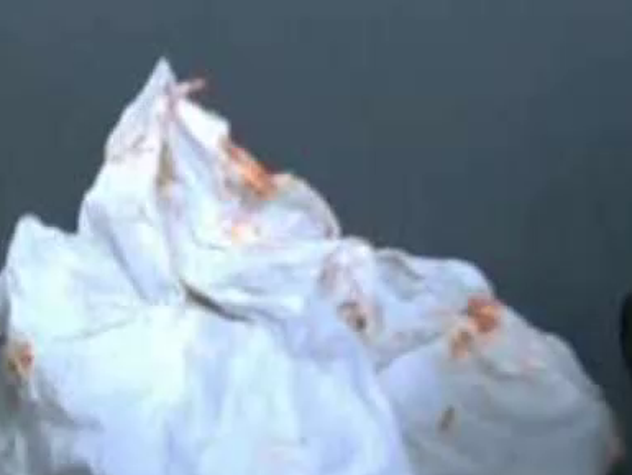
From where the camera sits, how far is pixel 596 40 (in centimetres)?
17.5

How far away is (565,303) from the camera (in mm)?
138

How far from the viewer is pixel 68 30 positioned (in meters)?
0.164

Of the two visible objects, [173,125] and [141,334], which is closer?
[141,334]

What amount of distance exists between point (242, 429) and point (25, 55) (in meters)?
0.099

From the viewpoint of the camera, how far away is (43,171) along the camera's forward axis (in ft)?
0.470

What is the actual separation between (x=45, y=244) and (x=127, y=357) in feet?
0.058

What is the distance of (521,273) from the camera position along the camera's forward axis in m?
0.141

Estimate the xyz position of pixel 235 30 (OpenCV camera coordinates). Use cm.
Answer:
(-1.7, -3.2, 16.8)

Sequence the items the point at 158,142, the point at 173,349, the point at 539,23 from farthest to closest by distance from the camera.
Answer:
the point at 539,23
the point at 158,142
the point at 173,349

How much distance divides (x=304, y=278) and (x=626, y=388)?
0.189ft

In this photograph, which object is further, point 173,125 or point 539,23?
point 539,23

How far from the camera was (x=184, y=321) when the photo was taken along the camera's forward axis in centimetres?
9.6

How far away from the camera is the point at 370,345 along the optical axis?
4.26 inches

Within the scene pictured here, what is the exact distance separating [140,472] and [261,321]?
0.020 metres

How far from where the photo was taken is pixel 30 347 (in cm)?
9.5

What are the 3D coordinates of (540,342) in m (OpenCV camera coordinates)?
(0.031, 0.011, 0.116)

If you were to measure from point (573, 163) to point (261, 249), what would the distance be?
7.2 centimetres

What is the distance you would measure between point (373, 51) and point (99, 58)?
56 millimetres

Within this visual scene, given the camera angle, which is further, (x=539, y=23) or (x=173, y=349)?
(x=539, y=23)

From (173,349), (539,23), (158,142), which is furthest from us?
(539,23)

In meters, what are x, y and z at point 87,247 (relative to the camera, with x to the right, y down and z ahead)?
(-0.030, 0.001, 0.103)

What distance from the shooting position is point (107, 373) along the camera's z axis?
93 mm
